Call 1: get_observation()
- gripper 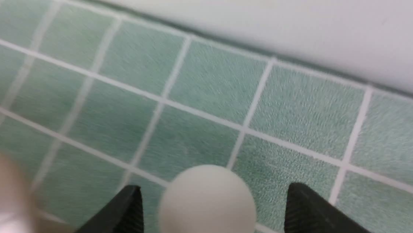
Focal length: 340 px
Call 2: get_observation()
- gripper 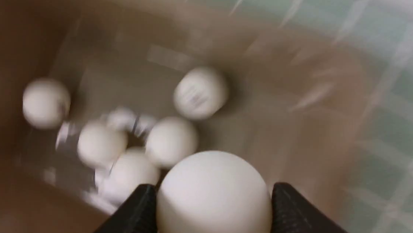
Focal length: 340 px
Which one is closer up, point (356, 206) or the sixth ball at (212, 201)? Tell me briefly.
Going with the sixth ball at (212, 201).
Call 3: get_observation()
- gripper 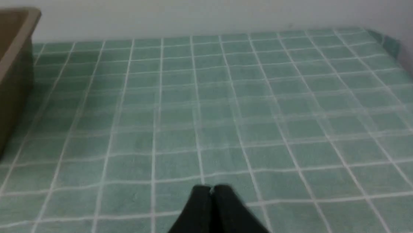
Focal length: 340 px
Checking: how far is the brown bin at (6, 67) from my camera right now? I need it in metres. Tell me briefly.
Roughly 0.319 m from the viewpoint.
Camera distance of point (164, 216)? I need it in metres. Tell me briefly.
About 0.290 m.
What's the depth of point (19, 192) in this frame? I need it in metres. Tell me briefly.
I'd estimate 0.316 m.
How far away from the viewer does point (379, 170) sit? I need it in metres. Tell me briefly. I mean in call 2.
The camera is 0.261 m from point (379, 170).
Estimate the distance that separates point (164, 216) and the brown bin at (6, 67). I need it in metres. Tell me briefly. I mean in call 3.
That's roughly 0.205 m.
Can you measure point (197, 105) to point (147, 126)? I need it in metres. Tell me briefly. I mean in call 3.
Roughly 0.072 m in a straight line.
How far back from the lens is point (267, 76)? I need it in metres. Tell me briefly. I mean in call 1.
I'd estimate 0.183 m.
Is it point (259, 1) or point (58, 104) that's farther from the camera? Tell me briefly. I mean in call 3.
Point (259, 1) lies farther out.
